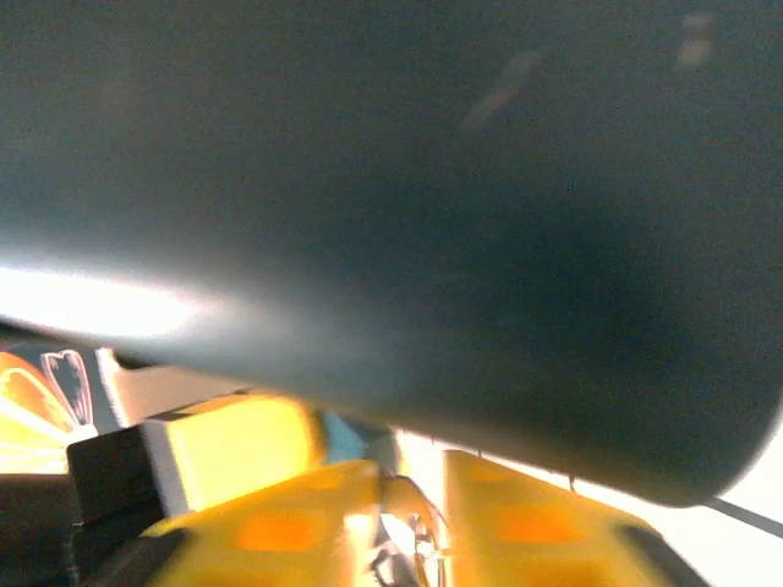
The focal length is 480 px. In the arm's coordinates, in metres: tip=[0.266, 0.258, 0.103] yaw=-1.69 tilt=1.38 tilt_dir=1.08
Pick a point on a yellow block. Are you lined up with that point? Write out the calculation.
Yellow block: pixel (234, 446)
Going straight down, the gripper lands at: (780, 433)
Gap right in the image ≈ -0.020 m
Gap up in the image ≈ 0.002 m
Image right, in the arm's axes = (cos(yaw), sin(yaw)) = (cos(-1.69), sin(-1.69)) = (-0.119, -0.993)
Image up, in the arm's axes = (-sin(yaw), cos(yaw)) = (0.993, -0.119)
Move = gap right × image right + gap up × image up = -0.020 × (-0.119, -0.993) + 0.002 × (0.993, -0.119) = (0.004, 0.020) m
Goal = tip + move = (0.266, 0.258) + (0.004, 0.020) = (0.270, 0.278) m
Length of the move = √(0.004² + 0.020²) = 0.02040 m
Lined up (within 0.02 m)? 0.02040 ≥ 0.02, so no
